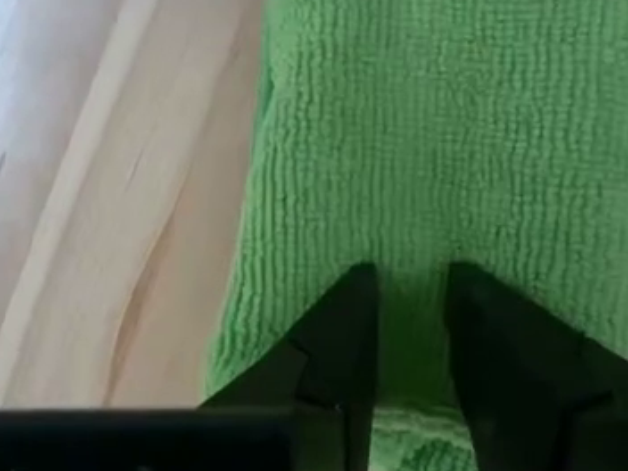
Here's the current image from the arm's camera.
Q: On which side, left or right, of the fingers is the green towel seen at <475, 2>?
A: Right, judging by the image.
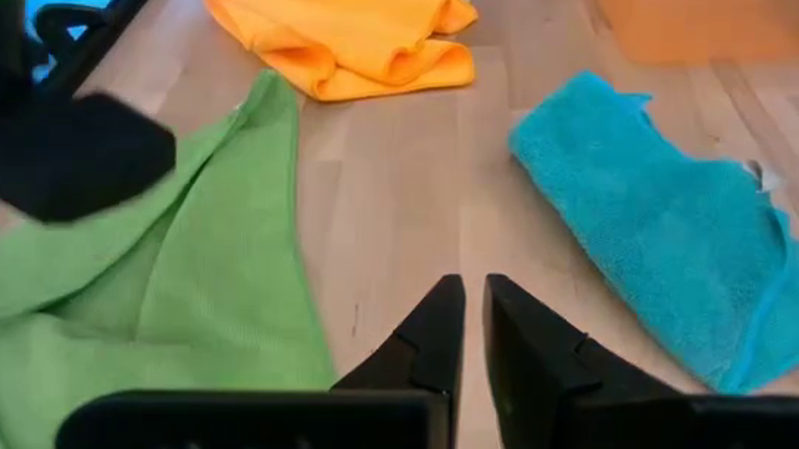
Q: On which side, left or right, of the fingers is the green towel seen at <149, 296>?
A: Left, judging by the image.
